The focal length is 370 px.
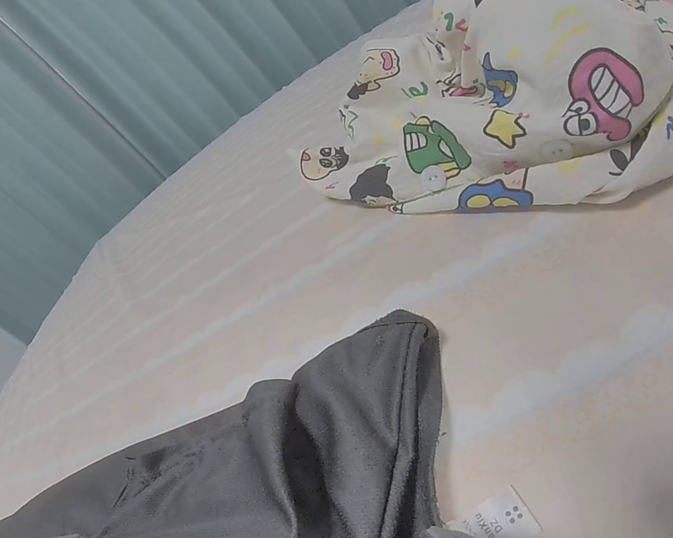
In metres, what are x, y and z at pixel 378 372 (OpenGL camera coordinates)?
(0.019, -0.043, -0.152)

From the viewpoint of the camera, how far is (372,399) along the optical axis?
147 millimetres

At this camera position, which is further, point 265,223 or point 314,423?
point 265,223

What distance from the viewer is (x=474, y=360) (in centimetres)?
15.5

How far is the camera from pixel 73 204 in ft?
5.033

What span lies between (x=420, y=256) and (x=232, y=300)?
15.9 centimetres

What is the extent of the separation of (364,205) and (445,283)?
0.120m

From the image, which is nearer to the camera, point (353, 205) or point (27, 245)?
point (353, 205)

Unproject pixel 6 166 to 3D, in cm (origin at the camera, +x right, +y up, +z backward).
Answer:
(-153.5, 60.6, -134.2)

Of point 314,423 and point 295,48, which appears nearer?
point 314,423

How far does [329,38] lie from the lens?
135.9 centimetres

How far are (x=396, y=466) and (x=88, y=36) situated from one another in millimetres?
1737

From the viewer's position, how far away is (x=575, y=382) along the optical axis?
12.6cm

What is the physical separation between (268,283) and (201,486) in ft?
0.562

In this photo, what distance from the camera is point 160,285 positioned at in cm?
43.1

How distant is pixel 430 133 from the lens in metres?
0.231

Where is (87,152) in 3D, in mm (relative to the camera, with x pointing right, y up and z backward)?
(-1075, 587, -1417)

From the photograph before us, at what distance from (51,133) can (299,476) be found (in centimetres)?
187.0

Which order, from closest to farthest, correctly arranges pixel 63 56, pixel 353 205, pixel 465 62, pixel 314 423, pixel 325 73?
pixel 314 423 < pixel 465 62 < pixel 353 205 < pixel 325 73 < pixel 63 56

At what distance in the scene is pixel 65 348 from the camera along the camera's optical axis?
513mm

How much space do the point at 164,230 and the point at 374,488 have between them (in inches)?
25.19

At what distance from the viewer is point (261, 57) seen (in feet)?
4.439

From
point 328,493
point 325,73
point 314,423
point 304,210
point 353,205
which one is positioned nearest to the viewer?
point 328,493
